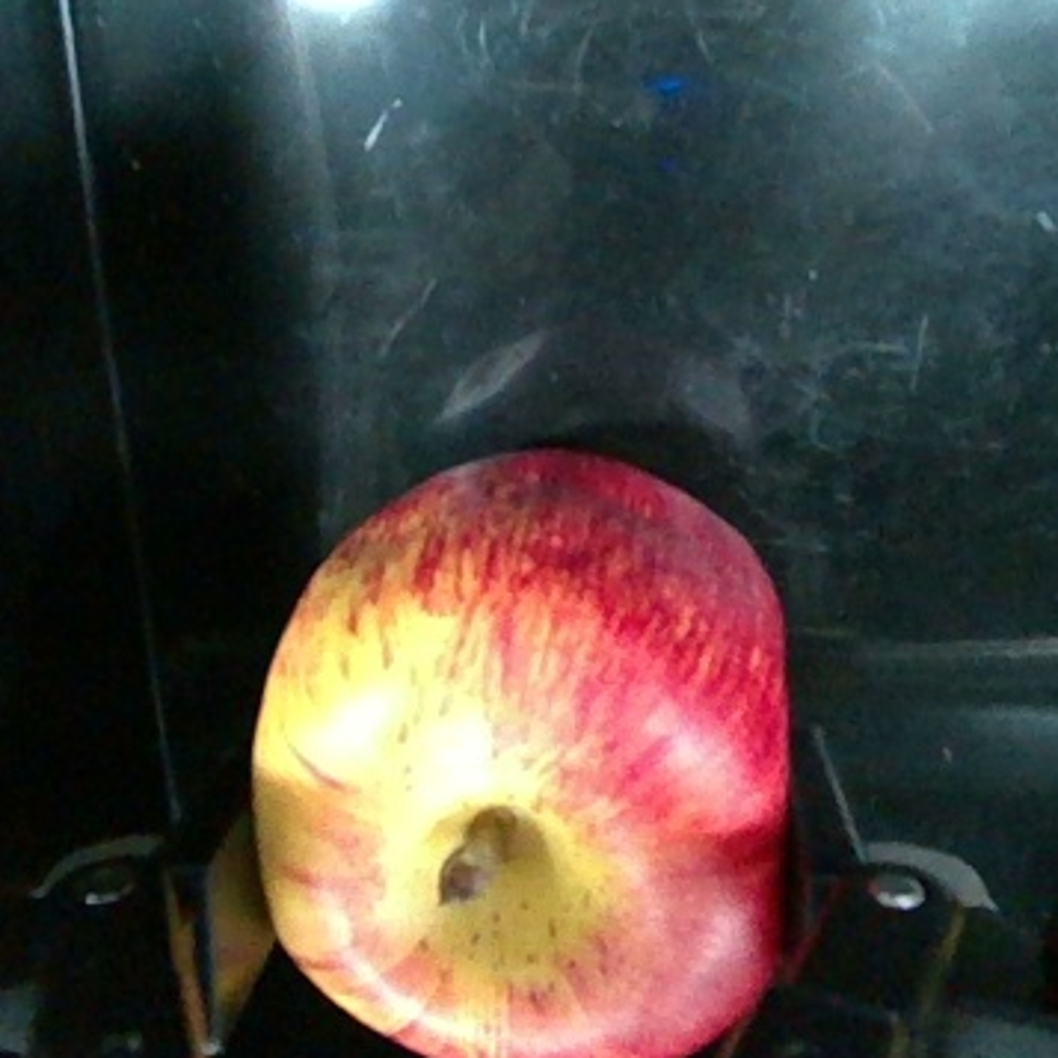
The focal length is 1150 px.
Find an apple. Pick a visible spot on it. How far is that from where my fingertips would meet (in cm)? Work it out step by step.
Where the fingertips would meet: at (533, 814), depth ≈ 16.4 cm
Apple: at (520, 736), depth ≈ 12.0 cm
Ahead = object depth − fingertip depth = 12.0 − 16.4 = -4.4 cm
Right of the fingertips ≈ 0.1 cm
Down from the fingertips ≈ -2.5 cm
Distance = √(ahead² + right² + down²) = √((-4.4)² + 0.1² + (-2.5)²) = 5.1 cm
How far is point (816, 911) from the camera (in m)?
0.118
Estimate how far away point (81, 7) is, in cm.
16.5
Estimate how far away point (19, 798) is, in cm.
16.1
